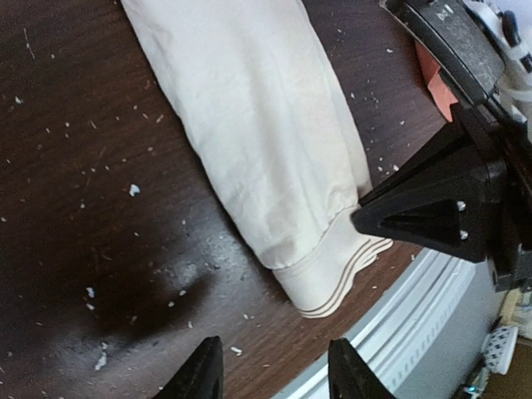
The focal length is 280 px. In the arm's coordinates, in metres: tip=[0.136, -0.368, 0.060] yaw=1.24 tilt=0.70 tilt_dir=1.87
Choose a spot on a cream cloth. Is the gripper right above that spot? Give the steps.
Cream cloth: at (246, 76)
Where the gripper would land: (221, 304)
Error right in the picture ≈ 0.005 m
Error up in the picture ≈ 0.111 m
Picture right, in the arm's axes = (cos(yaw), sin(yaw)) = (cos(1.24), sin(1.24)) = (0.325, 0.946)
Picture up, in the arm's axes = (-sin(yaw), cos(yaw)) = (-0.946, 0.325)
Move = error right × picture right + error up × picture up = 0.005 × (0.325, 0.946) + 0.111 × (-0.946, 0.325) = (-0.103, 0.041) m
Target = tip + move = (0.136, -0.368) + (-0.103, 0.041) = (0.033, -0.327) m
Length of the move = √((-0.103)² + 0.041²) = 0.111 m
Lined up (within 0.02 m)? 0.111 ≥ 0.02, so no
